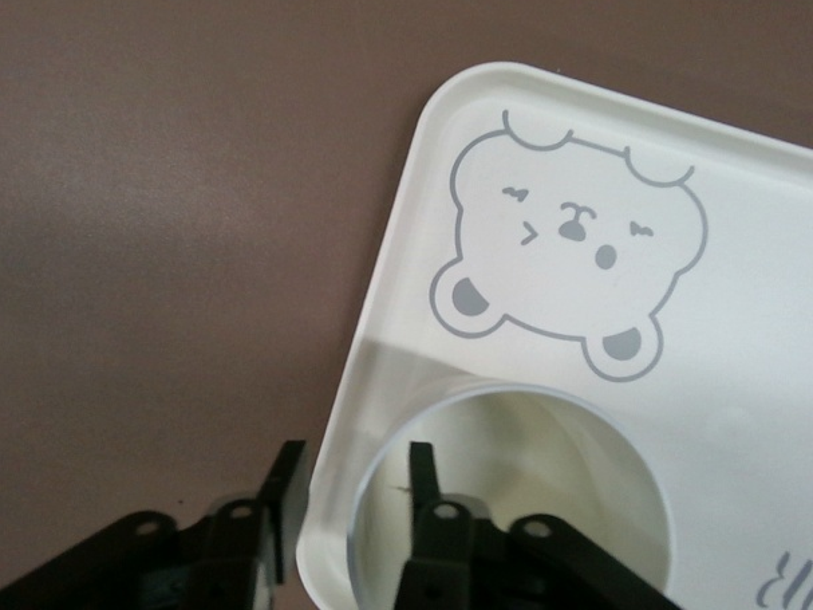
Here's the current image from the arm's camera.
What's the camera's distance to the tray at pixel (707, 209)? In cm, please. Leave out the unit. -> 20.2
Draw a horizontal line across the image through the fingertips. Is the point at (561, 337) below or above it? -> above
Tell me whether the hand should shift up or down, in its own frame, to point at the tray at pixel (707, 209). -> up
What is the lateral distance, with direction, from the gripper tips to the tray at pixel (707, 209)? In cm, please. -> 13.5 right
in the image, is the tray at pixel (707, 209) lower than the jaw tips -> no
